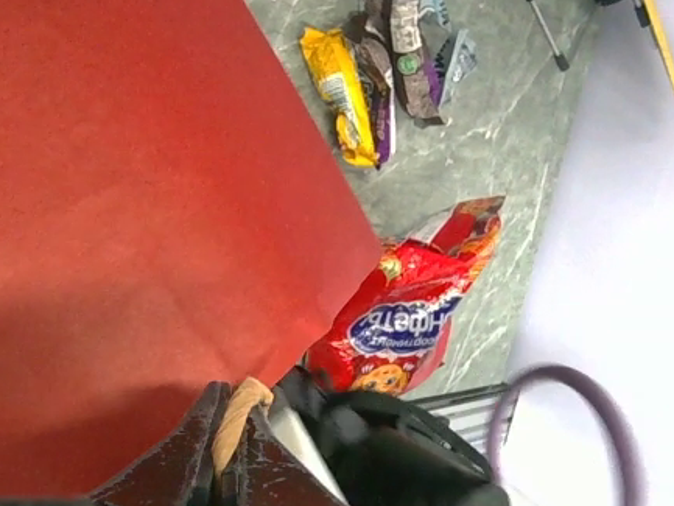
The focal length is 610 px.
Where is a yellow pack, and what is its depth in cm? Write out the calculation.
Location: (329, 59)
Edge pixels: (317, 29), (370, 166)
Size in pixels = sqrt((370 - 317)^2 + (166 - 29)^2) = 147 px
True size ≈ 11.8 cm
Depth = focal length * true size / size in pixels = 610 * 11.8 / 147 = 49.0 cm
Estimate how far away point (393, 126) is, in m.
0.510
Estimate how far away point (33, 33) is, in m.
0.154
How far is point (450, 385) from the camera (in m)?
0.792
